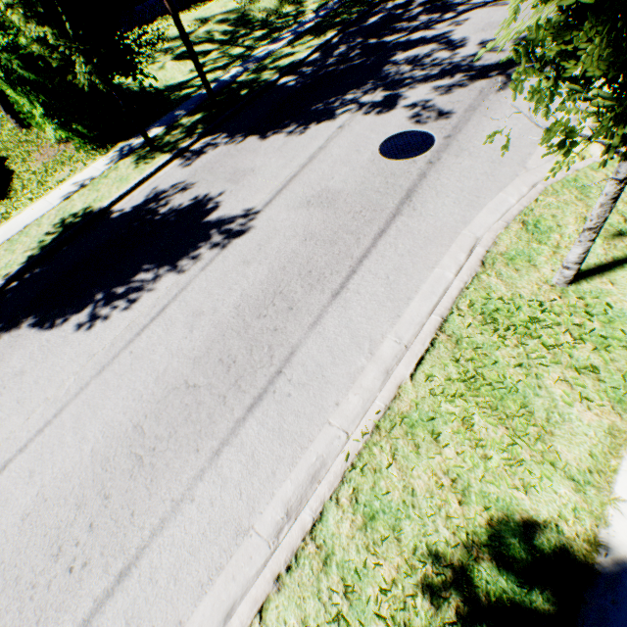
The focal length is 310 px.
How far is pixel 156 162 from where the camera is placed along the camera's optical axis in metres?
9.22

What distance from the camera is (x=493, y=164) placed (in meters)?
5.55

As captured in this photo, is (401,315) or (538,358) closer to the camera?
(538,358)

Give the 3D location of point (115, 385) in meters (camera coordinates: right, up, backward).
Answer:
(-3.09, -1.12, -4.88)

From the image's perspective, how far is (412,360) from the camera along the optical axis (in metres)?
3.79

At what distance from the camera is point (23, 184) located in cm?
1107

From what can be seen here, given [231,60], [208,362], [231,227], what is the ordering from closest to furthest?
1. [208,362]
2. [231,227]
3. [231,60]

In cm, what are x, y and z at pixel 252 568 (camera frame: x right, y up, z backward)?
(-61, -253, -311)

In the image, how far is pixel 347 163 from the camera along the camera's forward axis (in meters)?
6.78

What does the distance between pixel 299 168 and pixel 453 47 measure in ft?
19.9

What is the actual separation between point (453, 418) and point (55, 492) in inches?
200

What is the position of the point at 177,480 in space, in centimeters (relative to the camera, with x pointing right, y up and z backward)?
(-164, -202, -379)

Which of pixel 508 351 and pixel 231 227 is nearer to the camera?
pixel 508 351

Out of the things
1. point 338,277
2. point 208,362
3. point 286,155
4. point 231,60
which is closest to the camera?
point 208,362

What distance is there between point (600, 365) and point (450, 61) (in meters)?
8.83

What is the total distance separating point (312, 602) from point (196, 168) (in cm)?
924

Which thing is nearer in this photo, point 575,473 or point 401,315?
point 575,473

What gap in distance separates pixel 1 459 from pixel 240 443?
3.82 meters

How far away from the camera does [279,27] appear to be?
1489 cm

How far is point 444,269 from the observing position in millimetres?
4570

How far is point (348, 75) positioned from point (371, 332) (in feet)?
29.9

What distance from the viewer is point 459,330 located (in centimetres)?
385

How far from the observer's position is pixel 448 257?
184 inches
